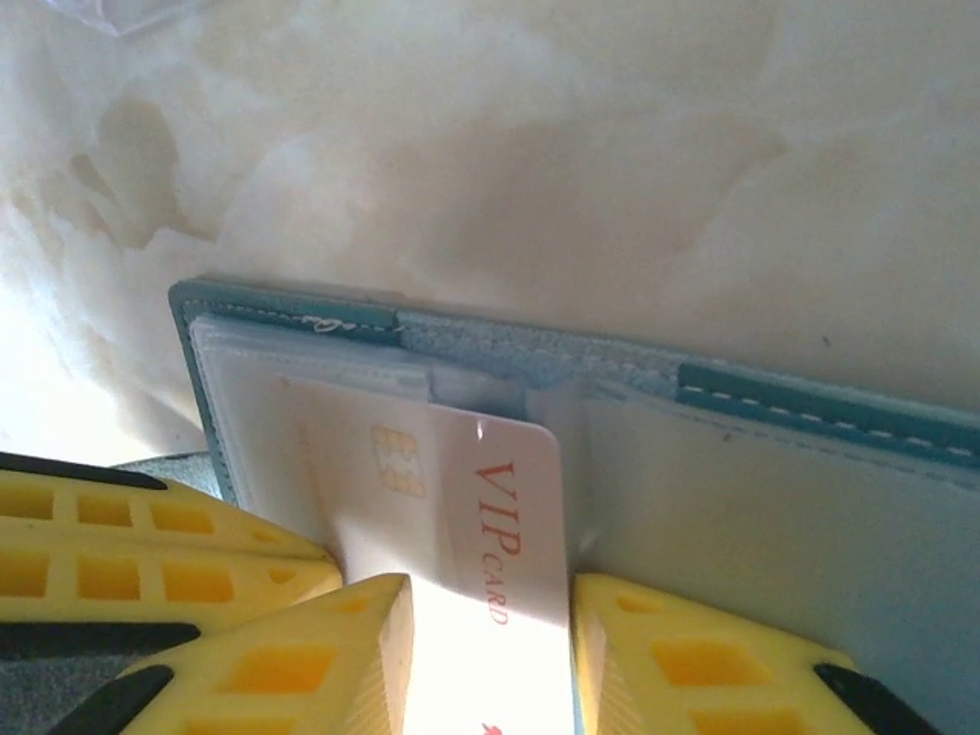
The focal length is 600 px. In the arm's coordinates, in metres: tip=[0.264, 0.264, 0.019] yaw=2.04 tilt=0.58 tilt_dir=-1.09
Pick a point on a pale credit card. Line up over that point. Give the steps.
Pale credit card: pixel (437, 493)
Spot straight below the gripper: (494, 601)
Offset right in the image: about -0.011 m
Offset up in the image: about 0.017 m
Image right, in the arm's axes = (cos(yaw), sin(yaw)) = (cos(2.04), sin(2.04)) = (-0.452, 0.892)
Image up, in the arm's axes = (-sin(yaw), cos(yaw)) = (-0.892, -0.452)
Move = offset right * image right + offset up * image up = -0.011 * (-0.452, 0.892) + 0.017 * (-0.892, -0.452) = (-0.010, -0.017) m
Target = tip + move = (0.264, 0.264) + (-0.010, -0.017) = (0.254, 0.247) m
Distance to move = sqrt((-0.010)^2 + (-0.017)^2) = 0.01972 m
Lined up to begin with (within 0.02 m)? 0.01972 < 0.02, so yes
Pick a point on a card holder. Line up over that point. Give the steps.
Card holder: pixel (804, 506)
Spot straight below the gripper: (494, 601)
Offset right in the image: about 0.037 m
Offset up in the image: about 0.028 m
Image right, in the arm's axes = (cos(yaw), sin(yaw)) = (cos(2.04), sin(2.04)) = (-0.452, 0.892)
Image up, in the arm's axes = (-sin(yaw), cos(yaw)) = (-0.892, -0.452)
Move = offset right * image right + offset up * image up = 0.037 * (-0.452, 0.892) + 0.028 * (-0.892, -0.452) = (-0.042, 0.020) m
Target = tip + move = (0.264, 0.264) + (-0.042, 0.020) = (0.222, 0.284) m
Distance to move = sqrt((-0.042)^2 + 0.020^2) = 0.047 m
Lined up to begin with (within 0.02 m)? 0.047 >= 0.02, so no
